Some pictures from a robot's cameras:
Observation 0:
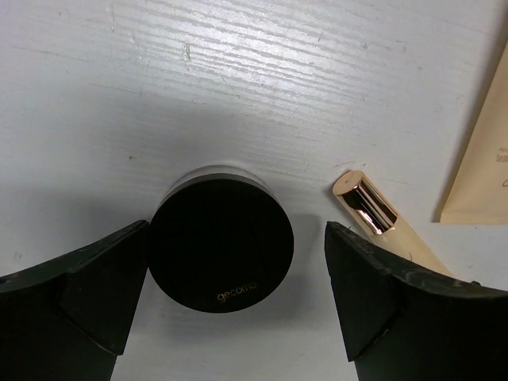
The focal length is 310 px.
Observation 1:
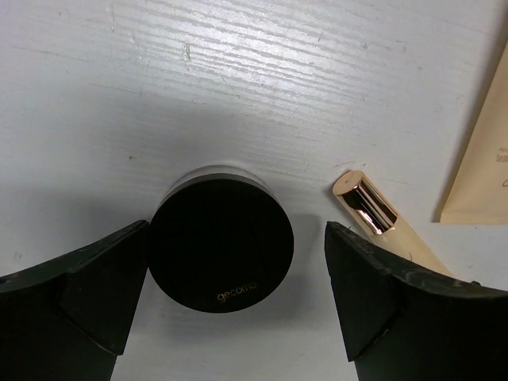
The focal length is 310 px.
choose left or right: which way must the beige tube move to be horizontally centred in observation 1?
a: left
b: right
a
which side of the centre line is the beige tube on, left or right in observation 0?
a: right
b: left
a
